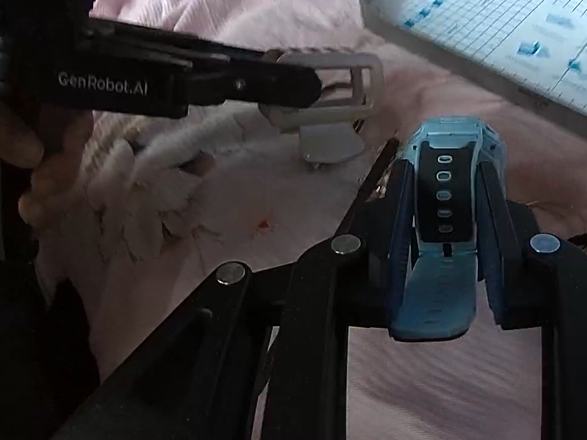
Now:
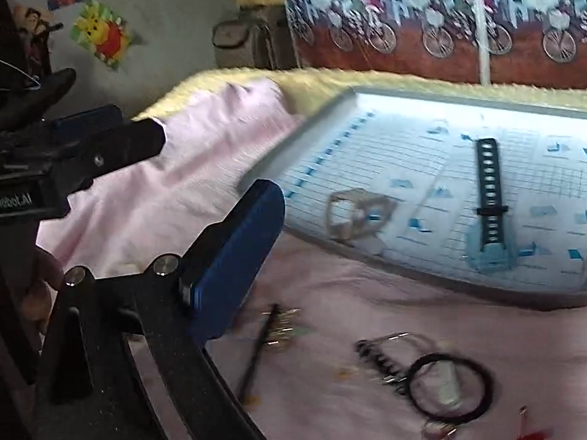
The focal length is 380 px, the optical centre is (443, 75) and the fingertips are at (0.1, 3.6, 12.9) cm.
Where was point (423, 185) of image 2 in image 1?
[583, 28]
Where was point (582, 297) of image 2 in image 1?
out of view
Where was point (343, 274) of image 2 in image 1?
[481, 113]
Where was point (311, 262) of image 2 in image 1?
[444, 94]
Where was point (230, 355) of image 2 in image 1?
[330, 195]
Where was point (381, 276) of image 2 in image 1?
[527, 120]
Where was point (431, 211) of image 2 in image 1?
out of view
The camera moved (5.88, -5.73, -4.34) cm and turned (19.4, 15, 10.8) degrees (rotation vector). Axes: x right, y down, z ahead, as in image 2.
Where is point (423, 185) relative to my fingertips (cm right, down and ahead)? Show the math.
Match in image 1: (583, 28)
Lens distortion: too large to triangulate
Estimated depth ≈ 37.8 cm
Right of the camera ≈ -2.0 cm
Down from the camera ≈ 11.2 cm
From the fingertips = (right, down, depth) − fingertips = (-2.0, 11.2, 37.8) − (0.1, 3.6, 12.9) = (-2.1, 7.6, 24.9) cm
Would the fingertips close on that exact spot? no
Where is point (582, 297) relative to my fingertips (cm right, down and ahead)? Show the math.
Match in image 1: out of view, so can't triangulate
Estimated depth ≈ 21.4 cm
Right of the camera ≈ 9.5 cm
Down from the camera ≈ 15.1 cm
From the fingertips = (right, down, depth) − fingertips = (9.5, 15.1, 21.4) − (0.1, 3.6, 12.9) = (9.4, 11.5, 8.5) cm
Would the fingertips close on that exact spot? no
